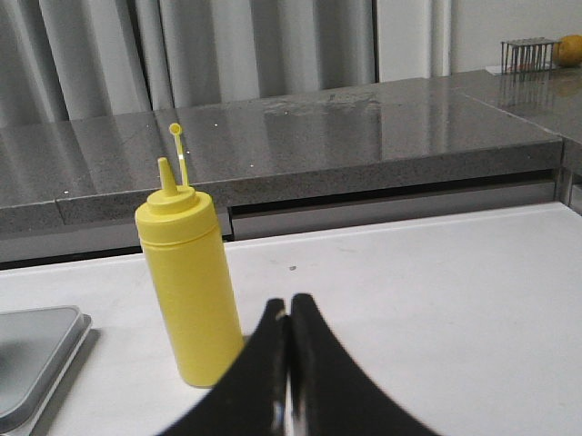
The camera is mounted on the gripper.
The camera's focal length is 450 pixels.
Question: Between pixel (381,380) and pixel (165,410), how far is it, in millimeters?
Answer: 183 mm.

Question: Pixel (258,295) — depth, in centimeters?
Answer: 51.2 cm.

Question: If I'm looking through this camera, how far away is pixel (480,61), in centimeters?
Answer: 111.1 cm.

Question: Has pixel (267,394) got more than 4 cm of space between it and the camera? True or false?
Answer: True.

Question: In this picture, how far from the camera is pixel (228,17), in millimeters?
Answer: 1110 mm.

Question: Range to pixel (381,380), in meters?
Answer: 0.378 m.

